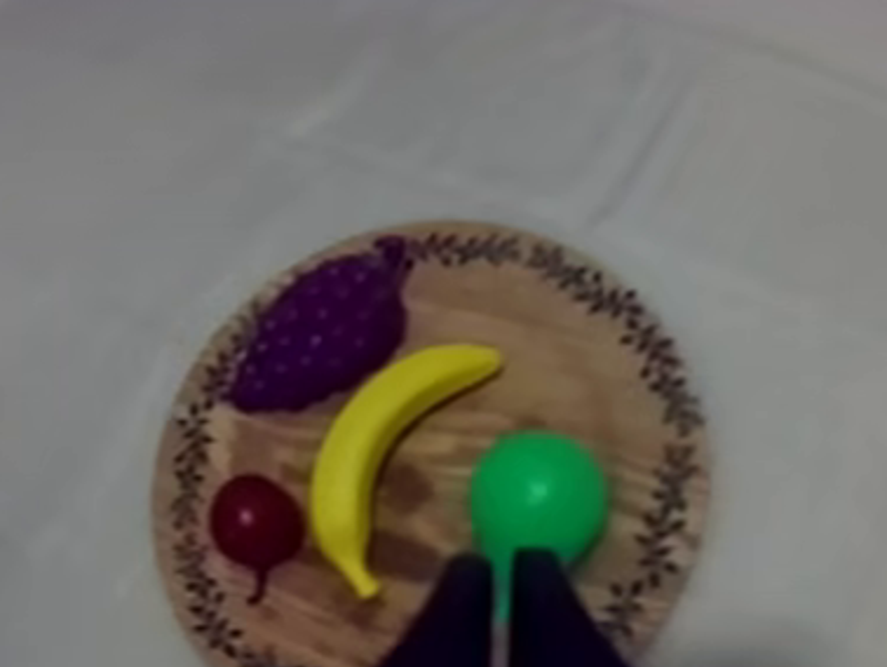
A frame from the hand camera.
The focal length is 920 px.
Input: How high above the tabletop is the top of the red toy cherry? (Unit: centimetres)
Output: 4.1
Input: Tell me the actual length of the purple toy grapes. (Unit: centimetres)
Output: 10.3
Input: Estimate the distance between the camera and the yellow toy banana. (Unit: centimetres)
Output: 45.8
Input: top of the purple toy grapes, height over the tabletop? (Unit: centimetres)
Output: 5.0
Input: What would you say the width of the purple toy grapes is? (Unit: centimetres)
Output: 6.7
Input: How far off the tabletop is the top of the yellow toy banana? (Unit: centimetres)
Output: 3.7
